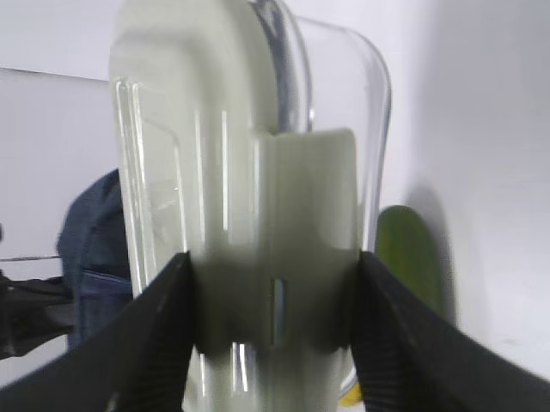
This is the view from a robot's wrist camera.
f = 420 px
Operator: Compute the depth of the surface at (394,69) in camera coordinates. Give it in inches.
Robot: 11.8 in
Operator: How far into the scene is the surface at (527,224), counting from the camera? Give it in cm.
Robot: 21.6 cm
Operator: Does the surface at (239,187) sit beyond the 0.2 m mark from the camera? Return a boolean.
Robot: false
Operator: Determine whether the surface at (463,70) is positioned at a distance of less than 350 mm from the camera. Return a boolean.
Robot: true
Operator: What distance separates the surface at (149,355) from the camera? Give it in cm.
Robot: 7.2 cm
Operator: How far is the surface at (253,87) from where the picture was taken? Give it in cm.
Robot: 9.0 cm
